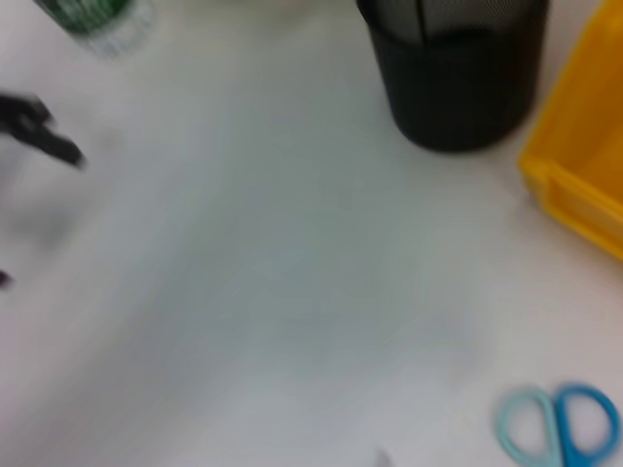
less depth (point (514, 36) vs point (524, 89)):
Point (514, 36).
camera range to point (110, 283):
35.7 cm.
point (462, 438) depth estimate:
28.0 cm.
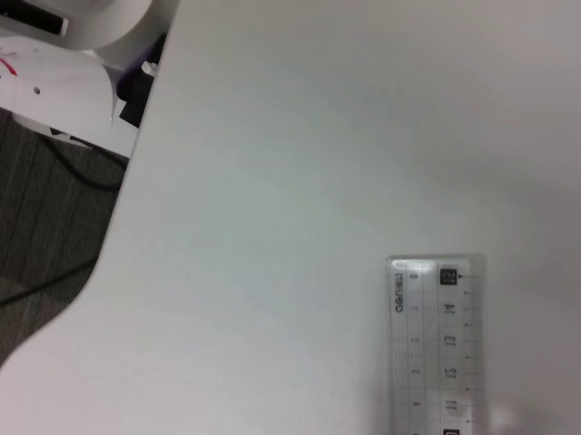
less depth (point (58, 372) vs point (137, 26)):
Point (58, 372).
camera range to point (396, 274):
17.8 cm.
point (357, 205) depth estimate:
17.7 cm.
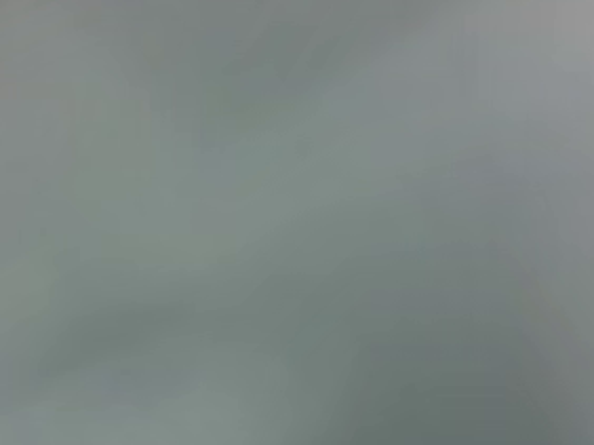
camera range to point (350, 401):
20.1 cm.
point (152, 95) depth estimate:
20.6 cm.
